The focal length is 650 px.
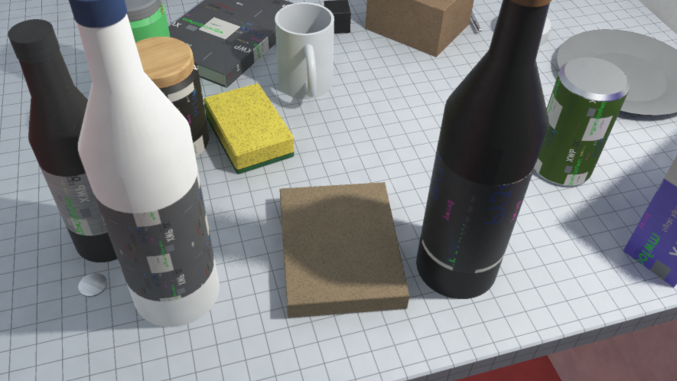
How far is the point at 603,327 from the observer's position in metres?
0.58

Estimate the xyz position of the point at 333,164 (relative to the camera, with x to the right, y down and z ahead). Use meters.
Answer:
(-0.006, -0.028, 0.704)

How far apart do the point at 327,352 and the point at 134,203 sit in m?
0.21

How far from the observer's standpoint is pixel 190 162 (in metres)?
0.46

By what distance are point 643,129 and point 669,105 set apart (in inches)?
1.85

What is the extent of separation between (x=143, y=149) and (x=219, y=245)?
8.56 inches

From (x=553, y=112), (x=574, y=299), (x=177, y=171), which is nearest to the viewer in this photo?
(x=177, y=171)

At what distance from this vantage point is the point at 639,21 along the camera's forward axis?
91.1 centimetres

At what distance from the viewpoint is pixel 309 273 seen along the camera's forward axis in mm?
579

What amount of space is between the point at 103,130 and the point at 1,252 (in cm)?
27.6

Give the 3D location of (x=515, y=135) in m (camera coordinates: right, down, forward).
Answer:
(0.122, -0.038, 0.450)

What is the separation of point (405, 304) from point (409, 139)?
0.22 metres

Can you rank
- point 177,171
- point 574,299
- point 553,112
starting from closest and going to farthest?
point 177,171 < point 574,299 < point 553,112

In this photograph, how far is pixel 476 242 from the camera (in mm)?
530

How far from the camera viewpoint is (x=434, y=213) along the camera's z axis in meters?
0.54

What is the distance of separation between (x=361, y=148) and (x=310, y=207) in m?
0.12

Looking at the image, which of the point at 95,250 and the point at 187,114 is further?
the point at 187,114

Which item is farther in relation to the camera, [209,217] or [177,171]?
[209,217]

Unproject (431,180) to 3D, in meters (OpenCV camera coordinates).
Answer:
(0.076, -0.008, 0.533)

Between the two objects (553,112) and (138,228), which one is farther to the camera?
(553,112)

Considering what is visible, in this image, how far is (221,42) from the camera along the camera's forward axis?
817 mm

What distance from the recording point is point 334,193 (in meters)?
0.65

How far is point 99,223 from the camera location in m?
0.57
